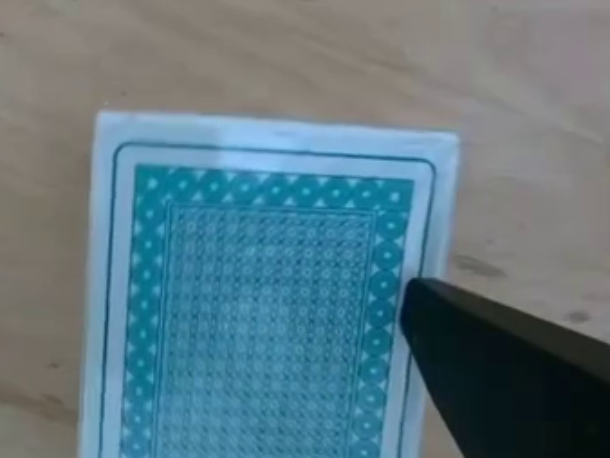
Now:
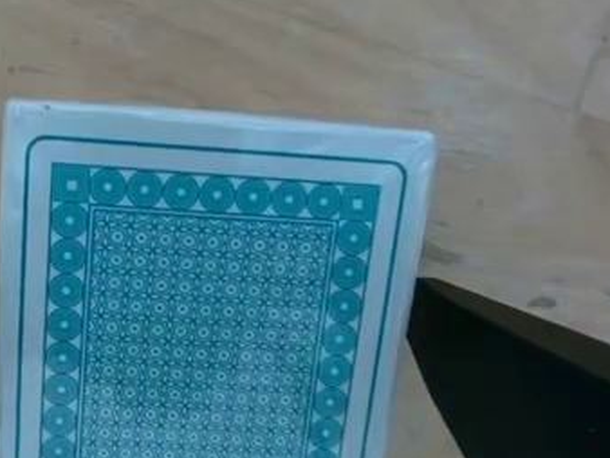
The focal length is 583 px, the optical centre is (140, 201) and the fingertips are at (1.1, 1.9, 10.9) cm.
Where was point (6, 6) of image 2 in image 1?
[122, 38]
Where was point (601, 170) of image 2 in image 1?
out of view
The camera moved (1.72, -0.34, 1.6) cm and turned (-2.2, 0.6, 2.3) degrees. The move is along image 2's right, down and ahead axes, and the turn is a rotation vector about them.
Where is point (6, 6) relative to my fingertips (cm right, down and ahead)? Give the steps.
In image 1: (122, 38)
Lens distortion: small
Corrected for the turn = (122, 38) rotated by (2.2, -0.6, -2.3) degrees = (109, 15)
Disparity in x = 109 − 6 = 103 px
Pixels from centre = 109 − 140 = -31 px
Depth = (focal length × move right − pixels from centre × move ahead) ÷ disparity = (583 × 1.72 − (-31) × 1.6) ÷ 103 = (1002.76 − (-49.6)) ÷ 103 = 1052.36 ÷ 103 = 10.2 cm
Right of the camera = (x − centre x) × depth ÷ focal length = (6 − 140) × 10.2 ÷ 583 = -2.3 cm
Down from the camera = (y − centre y) × depth ÷ focal length = (6 − 201) × 10.2 ÷ 583 = -3.4 cm
From the fingertips = (right, down, depth) − fingertips = (-2.3, -3.4, 10.2) − (1.1, 1.9, 10.9) = (-3.4, -5.3, -0.7) cm
Between the fingers? no
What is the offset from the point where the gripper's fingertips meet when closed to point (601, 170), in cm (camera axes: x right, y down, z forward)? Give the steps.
In image 1: out of view, so can't triangulate
Depth by eye ≈ 11.0 cm
Right of the camera = (x − centre x) × depth ÷ focal length = (601 − 140) × 11.0 ÷ 583 = 8.7 cm
Down from the camera = (y − centre y) × depth ÷ focal length = (170 − 201) × 11.0 ÷ 583 = -0.6 cm
From the fingertips = (right, down, depth) − fingertips = (8.7, -0.6, 11.0) − (1.1, 1.9, 10.9) = (7.6, -2.5, 0.1) cm
Between the fingers? no
